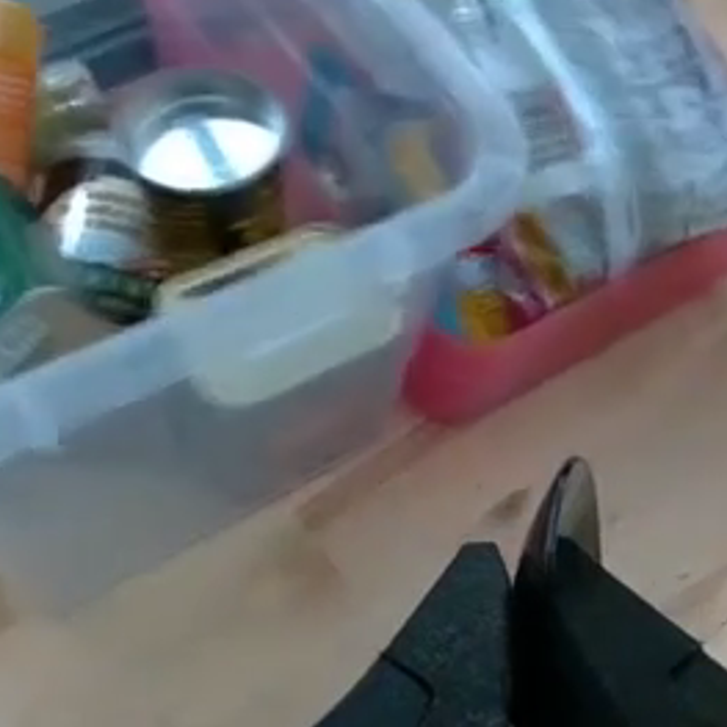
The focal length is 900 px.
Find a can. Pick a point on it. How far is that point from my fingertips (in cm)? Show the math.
Where the fingertips would meet: at (503, 578), depth: about 11.0 cm
Can: at (200, 117), depth: about 27.8 cm
Ahead = object depth - fingertip depth = 27.8 - 11.0 = 16.8 cm
Right of the fingertips: about -7.9 cm
Down from the fingertips: about -11.4 cm
Distance = sqrt(ahead^2 + right^2 + down^2) = sqrt(16.8^2 + (-7.9)^2 + (-11.4)^2) = 21.8 cm
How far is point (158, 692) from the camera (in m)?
0.290
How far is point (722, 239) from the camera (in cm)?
34.0
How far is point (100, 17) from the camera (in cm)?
39.0
